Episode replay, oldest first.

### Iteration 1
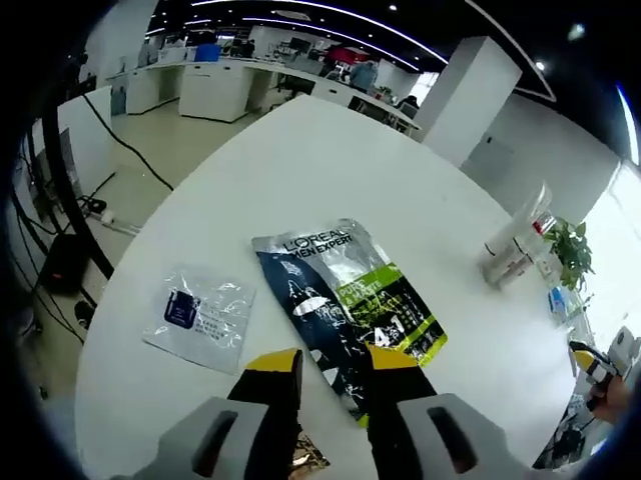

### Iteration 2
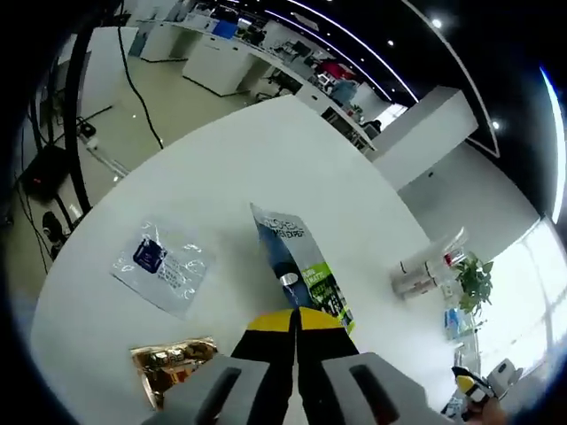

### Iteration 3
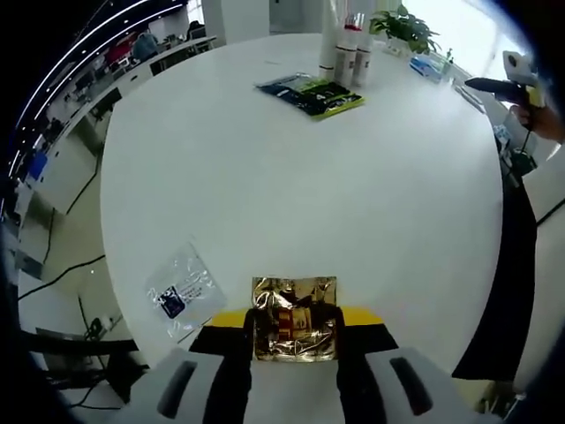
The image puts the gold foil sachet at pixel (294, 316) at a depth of 11.0 centimetres.
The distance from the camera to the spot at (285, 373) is 10.3 centimetres.
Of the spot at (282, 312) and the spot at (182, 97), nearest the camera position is the spot at (282, 312).
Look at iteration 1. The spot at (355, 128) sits 48.4 centimetres from the camera.
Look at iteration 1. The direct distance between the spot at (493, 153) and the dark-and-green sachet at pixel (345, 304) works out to 345.7 centimetres.
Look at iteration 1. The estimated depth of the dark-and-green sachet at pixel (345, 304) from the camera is 14.9 centimetres.
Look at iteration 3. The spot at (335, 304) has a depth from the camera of 11.3 centimetres.
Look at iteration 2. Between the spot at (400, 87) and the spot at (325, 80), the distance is 221.5 centimetres.
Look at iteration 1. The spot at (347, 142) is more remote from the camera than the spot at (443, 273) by 15.1 centimetres.
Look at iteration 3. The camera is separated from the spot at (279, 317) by 11.1 centimetres.
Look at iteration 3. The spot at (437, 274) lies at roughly 13.1 centimetres from the camera.
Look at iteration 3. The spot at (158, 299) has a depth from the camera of 12.2 centimetres.
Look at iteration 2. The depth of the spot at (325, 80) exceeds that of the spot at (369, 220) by 297.8 centimetres.
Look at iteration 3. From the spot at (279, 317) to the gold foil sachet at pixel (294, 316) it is 1.0 centimetres.
